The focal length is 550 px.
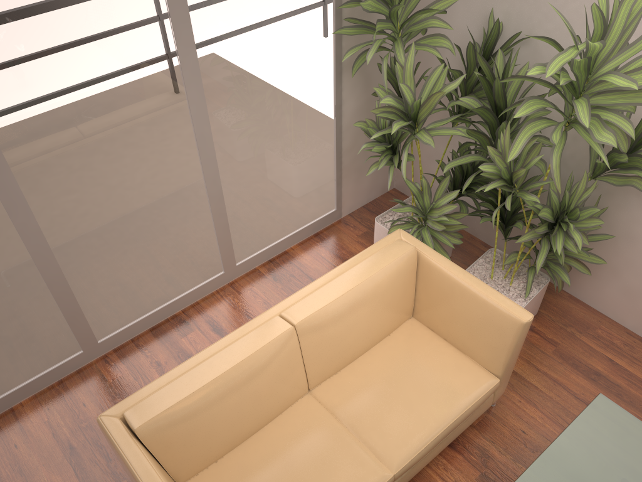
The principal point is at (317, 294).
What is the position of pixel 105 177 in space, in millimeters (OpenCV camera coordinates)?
(-1071, -592, 2807)

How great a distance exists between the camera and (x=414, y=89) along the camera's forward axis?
2752mm

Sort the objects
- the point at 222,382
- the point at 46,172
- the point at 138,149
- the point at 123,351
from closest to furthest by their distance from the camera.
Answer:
the point at 222,382 → the point at 46,172 → the point at 138,149 → the point at 123,351

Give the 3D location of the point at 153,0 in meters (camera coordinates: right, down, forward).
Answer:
(-0.73, -1.32, 2.49)

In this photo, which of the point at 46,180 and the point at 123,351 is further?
the point at 123,351

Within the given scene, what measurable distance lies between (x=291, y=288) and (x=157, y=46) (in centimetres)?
175

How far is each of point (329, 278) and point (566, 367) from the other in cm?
161

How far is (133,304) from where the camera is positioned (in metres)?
3.40

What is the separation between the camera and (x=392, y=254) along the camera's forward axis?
280cm

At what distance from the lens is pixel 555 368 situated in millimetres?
3294

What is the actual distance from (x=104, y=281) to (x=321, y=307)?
1.38 metres

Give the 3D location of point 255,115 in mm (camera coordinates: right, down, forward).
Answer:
(-357, -1040, 3217)

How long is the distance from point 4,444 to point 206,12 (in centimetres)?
252

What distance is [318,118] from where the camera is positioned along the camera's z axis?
356 cm

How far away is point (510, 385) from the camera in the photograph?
10.6ft

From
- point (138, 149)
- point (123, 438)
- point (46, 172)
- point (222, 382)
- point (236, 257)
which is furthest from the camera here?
point (236, 257)

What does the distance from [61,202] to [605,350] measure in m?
3.19

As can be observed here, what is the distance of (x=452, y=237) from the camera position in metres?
3.45

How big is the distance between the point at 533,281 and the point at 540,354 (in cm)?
45

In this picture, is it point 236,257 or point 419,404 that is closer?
point 419,404

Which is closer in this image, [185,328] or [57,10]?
[57,10]

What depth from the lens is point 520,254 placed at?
125 inches

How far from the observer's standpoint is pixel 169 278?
137 inches
